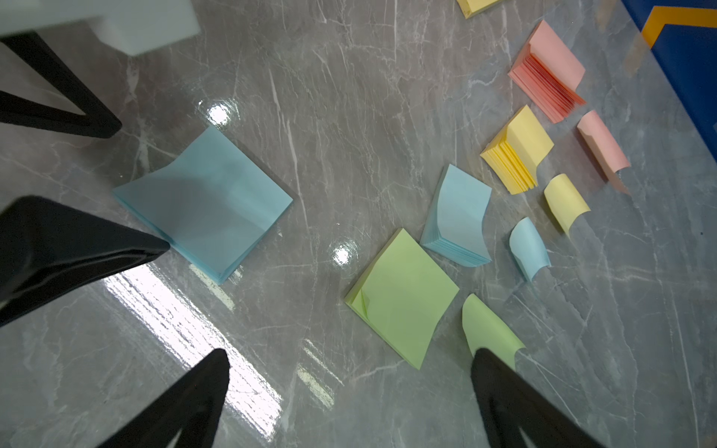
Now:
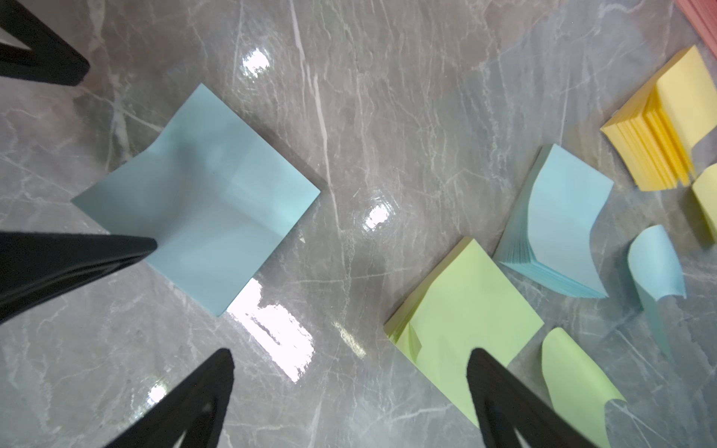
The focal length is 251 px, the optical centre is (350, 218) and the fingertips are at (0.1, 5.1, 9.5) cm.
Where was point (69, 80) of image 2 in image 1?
[106, 134]
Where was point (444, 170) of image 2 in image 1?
[380, 183]
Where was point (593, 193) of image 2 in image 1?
[479, 195]
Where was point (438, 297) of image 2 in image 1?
[384, 274]
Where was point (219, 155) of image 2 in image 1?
[221, 173]
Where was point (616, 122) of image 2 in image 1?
[486, 150]
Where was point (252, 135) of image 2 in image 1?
[245, 159]
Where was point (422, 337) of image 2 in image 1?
[374, 306]
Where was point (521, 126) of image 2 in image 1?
[428, 153]
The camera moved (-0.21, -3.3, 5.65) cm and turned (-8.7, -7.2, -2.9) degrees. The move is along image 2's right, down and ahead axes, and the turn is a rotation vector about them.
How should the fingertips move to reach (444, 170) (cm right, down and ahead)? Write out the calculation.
Same point in image 1: (380, 183)
Lens distortion: small
With the camera's turn undone = (380, 183) rotated by (8.7, 7.2, 2.9) degrees = (417, 144)
Shift in x = 417 - 444 = -27 px
Pixels from centre = 417 - 350 = 67 px
Depth = (focal length * move right - pixels from centre * move ahead) / shift = (251 * (-0.21) - 67 * 5.65) / (-27) = (-52.71 - 378.55) / (-27) = -431.26 / (-27) = 16.0 cm
Right of the camera: about 6.0 cm
Down from the camera: about -2.9 cm
Offset = (right, down, depth) - fingertips = (6.0, -2.9, 16.0) - (0.1, 5.1, 9.5) = (5.9, -8.0, 6.5) cm
Between the fingers? no
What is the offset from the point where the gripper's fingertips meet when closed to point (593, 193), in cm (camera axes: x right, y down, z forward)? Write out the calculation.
Same point in image 1: (479, 195)
Lens distortion: small
With the camera's turn undone = (479, 195) rotated by (8.7, 7.2, 2.9) degrees = (528, 160)
Shift in x = 528 - 593 = -65 px
Pixels from centre = 528 - 350 = 178 px
Depth = (focal length * move right - pixels from centre * move ahead) / shift = (251 * (-0.21) - 178 * 5.65) / (-65) = (-52.71 - 1005.7) / (-65) = -1058.41 / (-65) = 16.3 cm
Right of the camera = (x - centre x) * depth / focal length = (593 - 350) * 16.3 / 251 = 15.8 cm
Down from the camera = (y - centre y) * depth / focal length = (193 - 218) * 16.3 / 251 = -1.6 cm
Offset = (right, down, depth) - fingertips = (15.8, -1.6, 16.3) - (0.1, 5.1, 9.5) = (15.7, -6.7, 6.8) cm
Between the fingers? no
